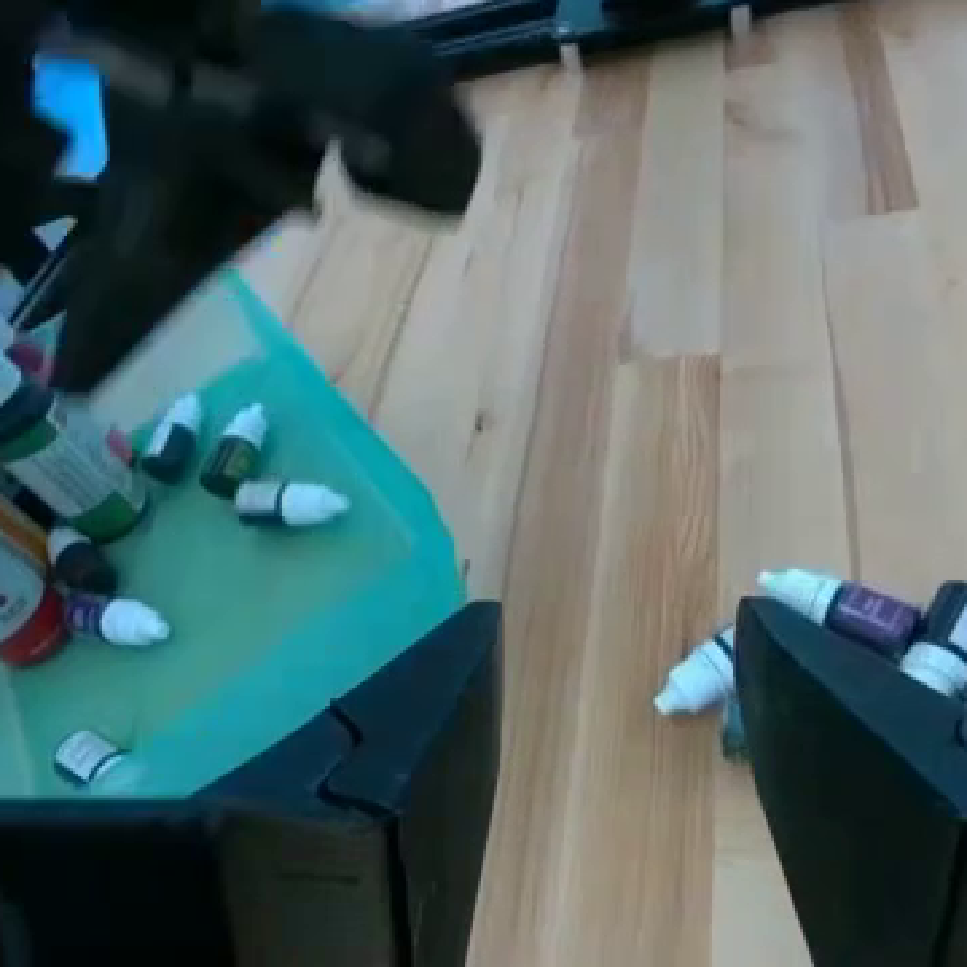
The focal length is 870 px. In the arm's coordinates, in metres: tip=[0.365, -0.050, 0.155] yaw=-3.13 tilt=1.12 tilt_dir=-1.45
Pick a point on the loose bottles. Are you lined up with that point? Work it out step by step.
Loose bottles: at (944, 646)
Spot straight below the gripper: below the picture
Gap right in the picture ~ 0.072 m
Gap up in the picture ~ 0.074 m
Picture right, in the arm's axes = (cos(yaw), sin(yaw)) = (cos(-3.13), sin(-3.13)) = (-1.000, -0.012)
Picture up, in the arm's axes = (-sin(yaw), cos(yaw)) = (0.012, -1.000)
Move = gap right * picture right + gap up * picture up = 0.072 * (-1.000, -0.012) + 0.074 * (0.012, -1.000) = (-0.071, -0.075) m
New position = tip + move = (0.365, -0.050) + (-0.071, -0.075) = (0.294, -0.125) m
Distance to move = sqrt((-0.071)**2 + (-0.075)**2) = 0.103 m
Lined up (within 0.02 m)? 0.103 >= 0.02, so no
